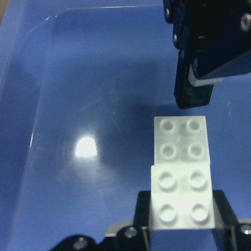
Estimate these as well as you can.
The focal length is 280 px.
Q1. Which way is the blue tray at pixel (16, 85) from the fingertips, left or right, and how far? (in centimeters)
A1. 10.8cm left, more or less.

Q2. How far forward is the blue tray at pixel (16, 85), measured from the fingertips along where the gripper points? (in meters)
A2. Still 0.030m.

